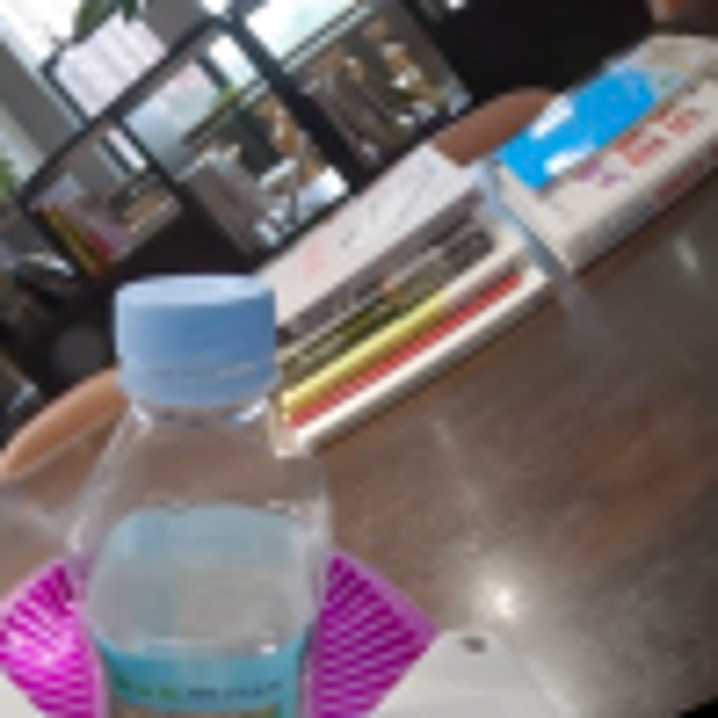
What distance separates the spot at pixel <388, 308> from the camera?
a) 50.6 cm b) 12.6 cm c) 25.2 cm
a
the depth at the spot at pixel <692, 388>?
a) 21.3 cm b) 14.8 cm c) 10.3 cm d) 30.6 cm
d
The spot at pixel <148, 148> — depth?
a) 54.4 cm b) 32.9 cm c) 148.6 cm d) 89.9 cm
c
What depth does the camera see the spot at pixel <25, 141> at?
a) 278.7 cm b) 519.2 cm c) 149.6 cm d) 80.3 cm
b
